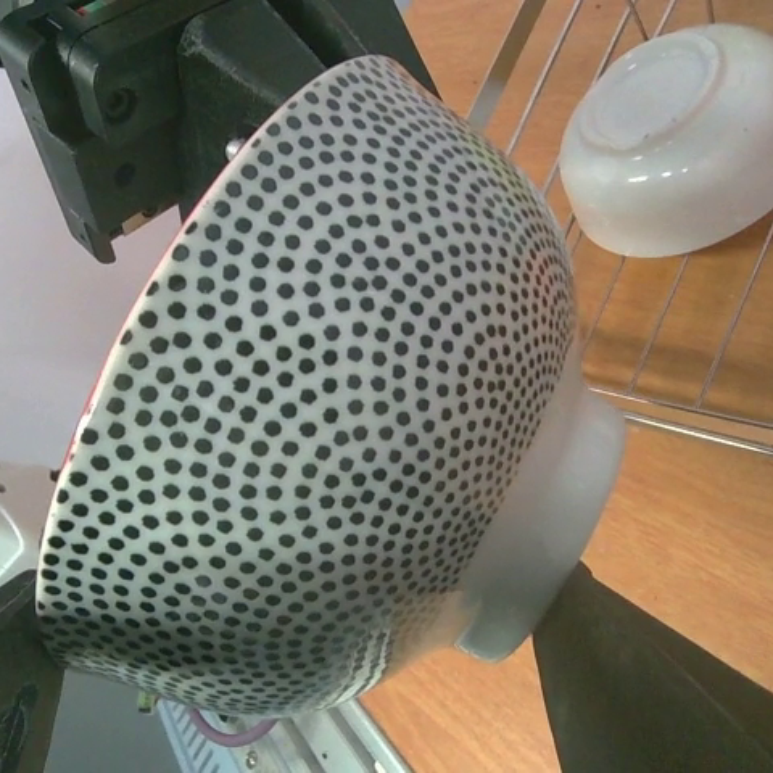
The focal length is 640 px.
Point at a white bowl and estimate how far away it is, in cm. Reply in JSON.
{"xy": [694, 136], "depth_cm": 26.1}
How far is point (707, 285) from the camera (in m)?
0.307
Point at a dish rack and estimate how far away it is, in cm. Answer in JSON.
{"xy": [701, 347], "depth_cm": 29.7}
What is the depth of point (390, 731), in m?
0.331
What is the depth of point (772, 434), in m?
0.261
